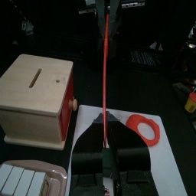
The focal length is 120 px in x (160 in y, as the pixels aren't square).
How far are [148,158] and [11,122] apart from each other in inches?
12.12

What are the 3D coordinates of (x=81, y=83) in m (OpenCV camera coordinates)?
(-0.071, -0.052, 0.515)

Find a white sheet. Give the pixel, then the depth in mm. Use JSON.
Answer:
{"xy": [164, 153], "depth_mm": 362}

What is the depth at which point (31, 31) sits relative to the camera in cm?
71.9

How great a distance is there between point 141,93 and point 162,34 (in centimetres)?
40.9

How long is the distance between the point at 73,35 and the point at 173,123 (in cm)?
66.0

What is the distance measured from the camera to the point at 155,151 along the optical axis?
361 mm

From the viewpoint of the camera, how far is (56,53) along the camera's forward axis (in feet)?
2.114

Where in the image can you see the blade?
(105, 77)

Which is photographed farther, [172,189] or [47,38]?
[47,38]

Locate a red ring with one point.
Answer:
(143,128)

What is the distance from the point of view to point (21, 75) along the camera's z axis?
30.2cm

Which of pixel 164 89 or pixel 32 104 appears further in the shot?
pixel 164 89

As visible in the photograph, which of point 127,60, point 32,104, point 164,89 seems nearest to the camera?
point 32,104

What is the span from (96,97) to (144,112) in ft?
0.617

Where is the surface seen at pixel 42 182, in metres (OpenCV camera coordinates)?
(-0.115, 0.129, 0.245)

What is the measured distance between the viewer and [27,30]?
0.679 m

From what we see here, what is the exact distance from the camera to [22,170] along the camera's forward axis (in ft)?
0.837

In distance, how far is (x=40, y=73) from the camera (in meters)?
0.319

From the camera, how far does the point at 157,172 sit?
324 mm
